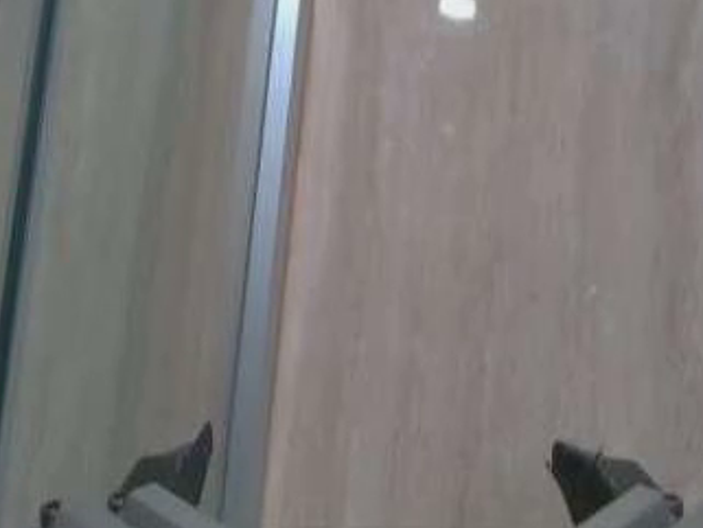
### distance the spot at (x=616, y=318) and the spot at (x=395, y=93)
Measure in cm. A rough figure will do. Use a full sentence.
distance from the spot at (x=616, y=318) to the spot at (x=395, y=93) is roughly 26 centimetres

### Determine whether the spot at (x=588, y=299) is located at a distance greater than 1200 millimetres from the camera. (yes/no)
no

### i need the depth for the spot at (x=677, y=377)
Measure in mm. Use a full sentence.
In this image, the depth of the spot at (x=677, y=377) is roughly 622 millimetres.

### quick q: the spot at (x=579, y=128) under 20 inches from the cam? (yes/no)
no

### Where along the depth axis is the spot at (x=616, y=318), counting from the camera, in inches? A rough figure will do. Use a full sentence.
Measured from the camera, the spot at (x=616, y=318) is 25 inches away.

